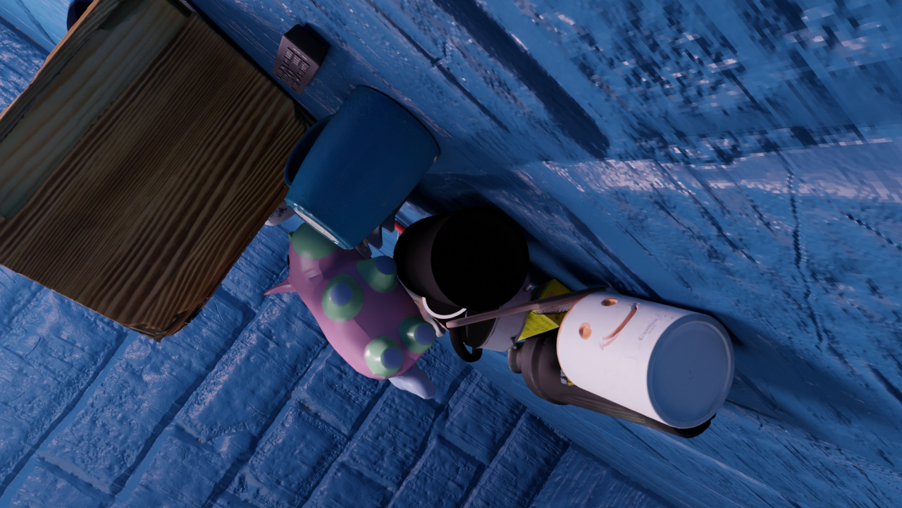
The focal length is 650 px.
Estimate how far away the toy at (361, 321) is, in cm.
66.8
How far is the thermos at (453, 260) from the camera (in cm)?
62.6
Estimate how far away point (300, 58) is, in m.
0.497
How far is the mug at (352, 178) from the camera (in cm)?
50.5
